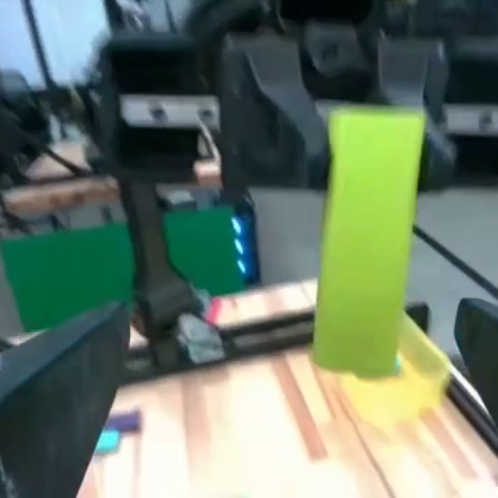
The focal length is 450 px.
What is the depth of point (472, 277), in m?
2.388
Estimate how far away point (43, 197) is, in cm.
156.6
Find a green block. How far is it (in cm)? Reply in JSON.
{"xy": [67, 267], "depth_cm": 158.7}
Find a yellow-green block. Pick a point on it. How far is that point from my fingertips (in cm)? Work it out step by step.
Where the fingertips would meet: pixel (304, 323), depth ≈ 10.9 cm
Yellow-green block: pixel (375, 132), depth ≈ 11.5 cm
Ahead = object depth - fingertip depth = 11.5 - 10.9 = 0.6 cm
Right of the fingertips ≈ 1.9 cm
Down from the fingertips ≈ -4.8 cm
Total distance = √(ahead² + right² + down²) = √(0.6² + 1.9² + (-4.8)²) = 5.2 cm
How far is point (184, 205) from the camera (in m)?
1.726
